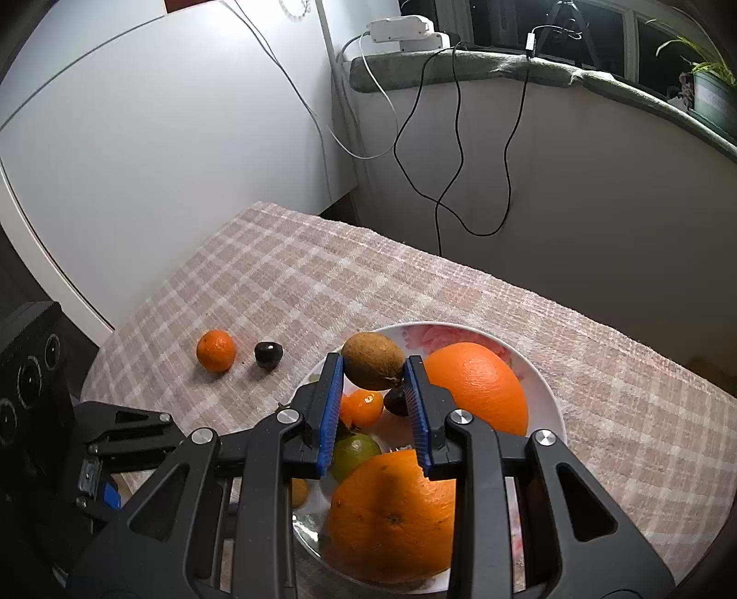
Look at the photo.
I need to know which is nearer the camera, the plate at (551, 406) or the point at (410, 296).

the plate at (551, 406)

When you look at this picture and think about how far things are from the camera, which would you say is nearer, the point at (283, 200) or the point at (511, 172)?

the point at (511, 172)

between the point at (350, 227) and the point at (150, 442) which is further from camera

the point at (350, 227)

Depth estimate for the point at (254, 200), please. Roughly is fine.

19 inches

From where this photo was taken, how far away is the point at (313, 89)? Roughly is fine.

18 inches

